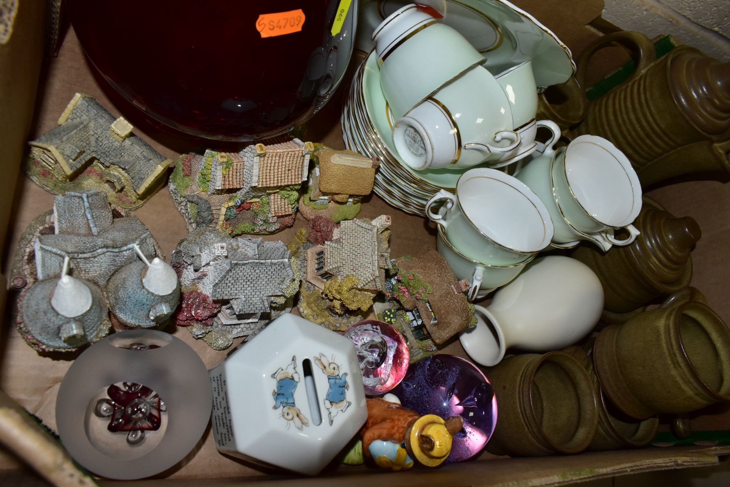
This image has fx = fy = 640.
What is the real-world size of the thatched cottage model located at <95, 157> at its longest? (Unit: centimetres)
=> 10.3 centimetres
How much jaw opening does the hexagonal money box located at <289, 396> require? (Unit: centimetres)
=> 10.4 centimetres
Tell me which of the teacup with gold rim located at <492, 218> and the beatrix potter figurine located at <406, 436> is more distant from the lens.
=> the teacup with gold rim
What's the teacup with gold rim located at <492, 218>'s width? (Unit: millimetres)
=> 82 millimetres
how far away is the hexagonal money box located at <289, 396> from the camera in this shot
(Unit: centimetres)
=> 45.8 centimetres
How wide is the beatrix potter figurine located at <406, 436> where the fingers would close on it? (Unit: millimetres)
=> 45 millimetres
